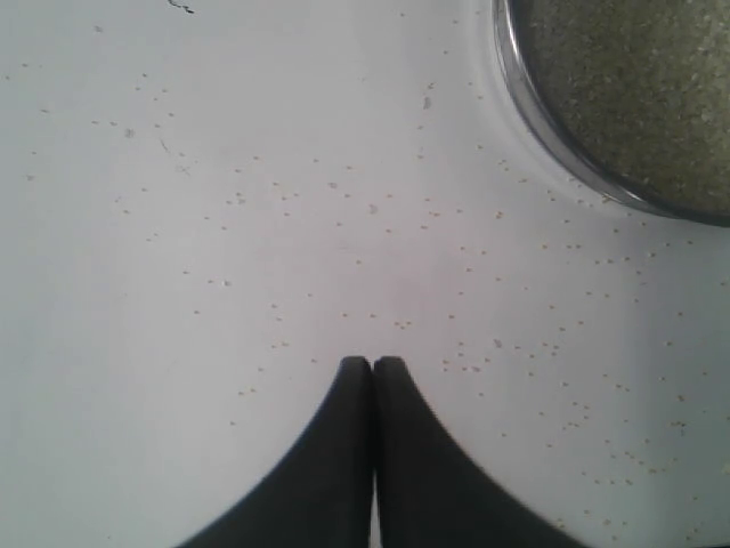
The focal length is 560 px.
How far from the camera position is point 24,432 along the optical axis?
286 millimetres

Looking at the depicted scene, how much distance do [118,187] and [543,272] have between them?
0.715 feet

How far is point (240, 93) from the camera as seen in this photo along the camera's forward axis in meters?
0.28

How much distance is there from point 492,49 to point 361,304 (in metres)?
0.14

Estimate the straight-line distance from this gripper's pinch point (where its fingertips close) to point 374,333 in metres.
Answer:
0.17

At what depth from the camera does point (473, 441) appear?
0.28m

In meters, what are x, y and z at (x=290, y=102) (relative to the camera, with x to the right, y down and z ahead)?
(-0.037, -0.074, 0.283)

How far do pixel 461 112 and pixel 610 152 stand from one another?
0.245ft

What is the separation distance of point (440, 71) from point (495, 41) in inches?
1.20

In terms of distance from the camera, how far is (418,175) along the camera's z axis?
283 millimetres

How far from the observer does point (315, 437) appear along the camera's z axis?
0.08m

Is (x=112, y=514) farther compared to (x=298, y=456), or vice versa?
(x=112, y=514)

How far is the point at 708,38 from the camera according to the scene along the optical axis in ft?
0.92

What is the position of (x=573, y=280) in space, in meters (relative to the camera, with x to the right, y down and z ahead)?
(0.105, 0.016, 0.283)

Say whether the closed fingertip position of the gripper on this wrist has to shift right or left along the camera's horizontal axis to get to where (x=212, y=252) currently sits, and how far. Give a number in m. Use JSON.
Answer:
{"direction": "left", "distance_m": 0.078}

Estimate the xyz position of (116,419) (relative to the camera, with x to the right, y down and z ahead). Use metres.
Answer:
(-0.125, 0.086, 0.286)

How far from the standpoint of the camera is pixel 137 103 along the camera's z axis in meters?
0.28

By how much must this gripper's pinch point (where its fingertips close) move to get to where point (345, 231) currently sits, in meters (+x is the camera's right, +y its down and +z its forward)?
(-0.011, -0.041, 0.164)

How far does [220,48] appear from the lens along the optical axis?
28.3cm

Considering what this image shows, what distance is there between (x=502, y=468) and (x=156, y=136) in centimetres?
24.1

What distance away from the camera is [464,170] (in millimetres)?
283

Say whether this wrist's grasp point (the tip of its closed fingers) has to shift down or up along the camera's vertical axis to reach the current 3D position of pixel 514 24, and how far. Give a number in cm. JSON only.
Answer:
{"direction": "up", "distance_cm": 12.3}

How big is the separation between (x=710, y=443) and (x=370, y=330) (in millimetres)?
179
